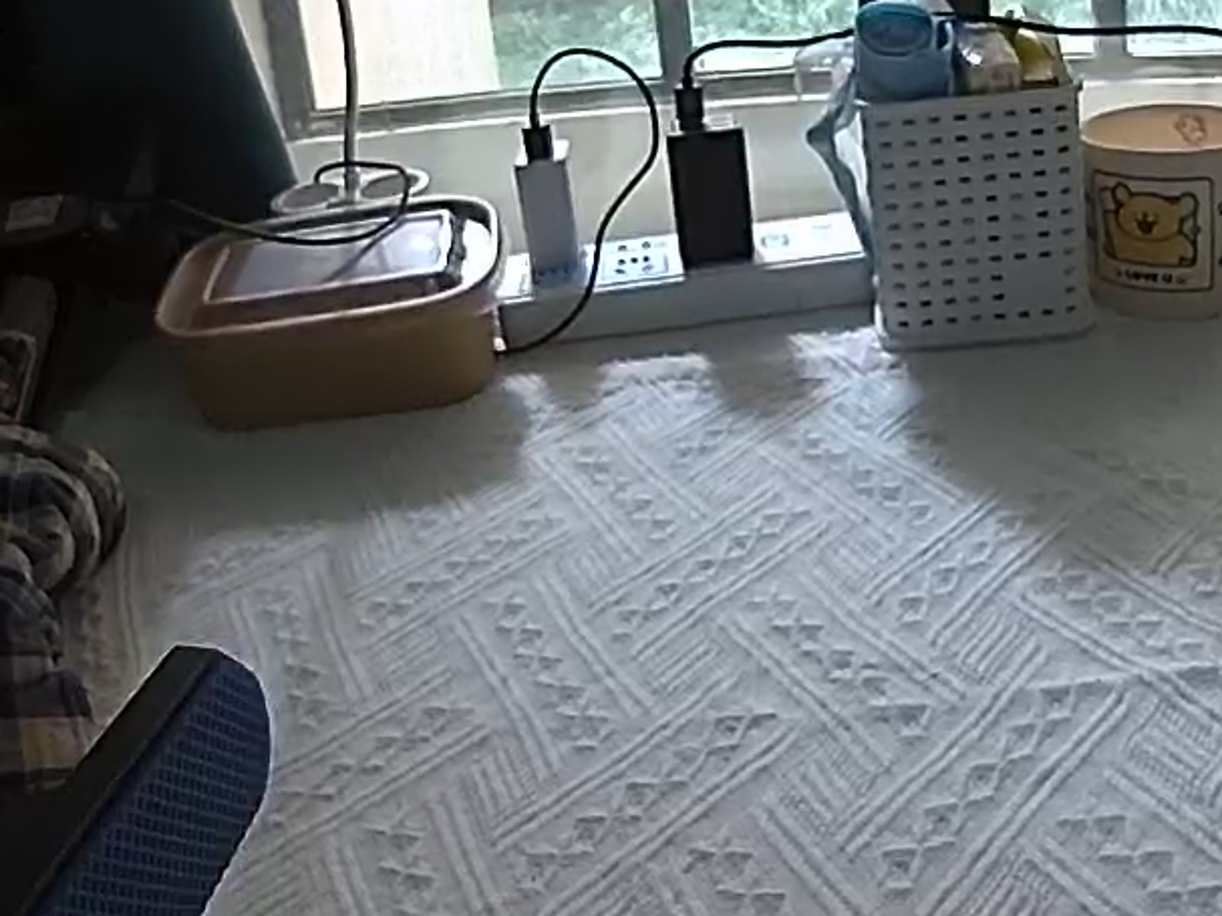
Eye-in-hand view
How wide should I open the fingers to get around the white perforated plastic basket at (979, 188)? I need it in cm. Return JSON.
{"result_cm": 9.0}
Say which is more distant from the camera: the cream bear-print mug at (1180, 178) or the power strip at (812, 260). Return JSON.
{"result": "power strip"}
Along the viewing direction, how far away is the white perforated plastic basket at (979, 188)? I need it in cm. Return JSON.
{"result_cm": 51.5}
